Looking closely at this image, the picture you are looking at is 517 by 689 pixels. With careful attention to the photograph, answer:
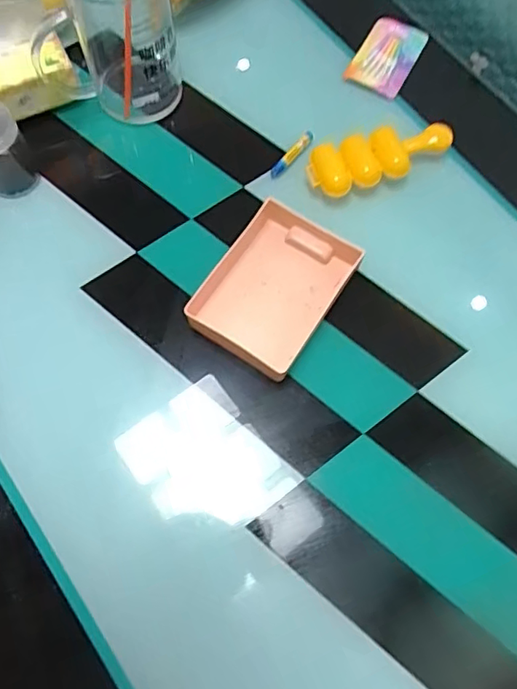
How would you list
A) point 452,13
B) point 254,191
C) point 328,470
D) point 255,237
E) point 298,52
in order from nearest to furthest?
1. point 328,470
2. point 255,237
3. point 254,191
4. point 298,52
5. point 452,13

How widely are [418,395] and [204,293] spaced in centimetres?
23.3

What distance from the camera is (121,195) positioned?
0.784 metres

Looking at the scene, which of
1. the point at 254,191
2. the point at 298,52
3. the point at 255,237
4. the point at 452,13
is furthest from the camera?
the point at 452,13

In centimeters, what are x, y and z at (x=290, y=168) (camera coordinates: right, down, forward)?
(3.6, -20.1, 61.5)

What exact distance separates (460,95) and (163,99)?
1.782ft

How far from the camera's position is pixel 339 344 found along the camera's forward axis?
1.804ft

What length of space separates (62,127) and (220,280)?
301 mm

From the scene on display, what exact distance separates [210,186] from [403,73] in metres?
0.282

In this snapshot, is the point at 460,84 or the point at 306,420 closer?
the point at 306,420

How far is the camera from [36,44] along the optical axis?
1.751ft

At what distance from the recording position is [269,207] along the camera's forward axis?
21.86 inches

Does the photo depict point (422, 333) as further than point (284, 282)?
Yes

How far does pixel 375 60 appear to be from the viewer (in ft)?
2.172

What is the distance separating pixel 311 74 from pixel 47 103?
17.80 inches

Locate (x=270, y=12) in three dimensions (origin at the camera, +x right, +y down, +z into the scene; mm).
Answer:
(17, -479, 777)

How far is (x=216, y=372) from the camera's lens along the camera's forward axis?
53.6cm

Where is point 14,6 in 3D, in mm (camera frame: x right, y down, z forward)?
(-251, -347, 554)

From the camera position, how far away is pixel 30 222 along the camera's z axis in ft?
1.957

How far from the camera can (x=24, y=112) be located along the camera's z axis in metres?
0.614

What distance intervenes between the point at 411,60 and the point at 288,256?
1.048 feet

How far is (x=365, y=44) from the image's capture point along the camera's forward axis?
0.676 m

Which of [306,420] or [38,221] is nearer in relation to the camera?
[306,420]
